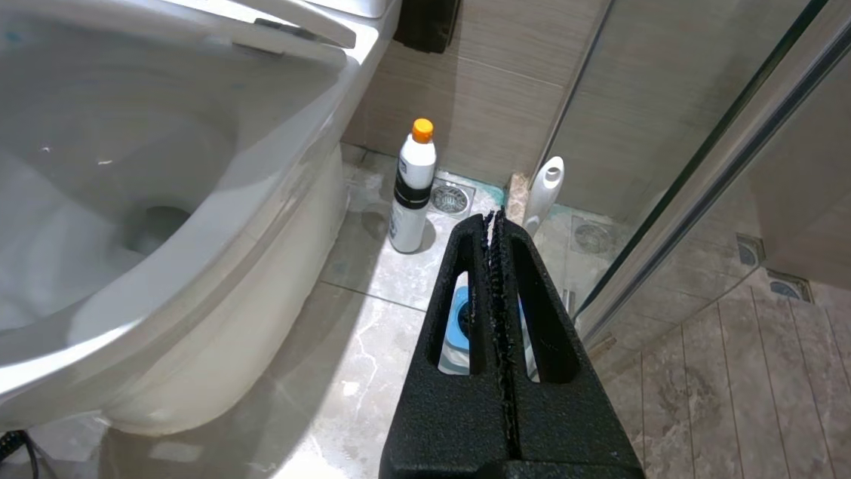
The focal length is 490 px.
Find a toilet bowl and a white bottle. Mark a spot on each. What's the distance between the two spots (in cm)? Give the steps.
Toilet bowl: pixel (151, 193), depth ≈ 62.2 cm
White bottle: pixel (419, 155), depth ≈ 76.1 cm
Gap in the image plane ≈ 34.9 cm
Depth gap = 76.1 - 62.2 = 13.9 cm
Straight-line distance = sqrt(gap in the image plane^2 + depth gap^2) = sqrt(34.9^2 + 13.9^2) = 37.6 cm
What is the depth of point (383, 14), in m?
0.615
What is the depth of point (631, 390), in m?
0.832
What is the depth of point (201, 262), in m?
0.388
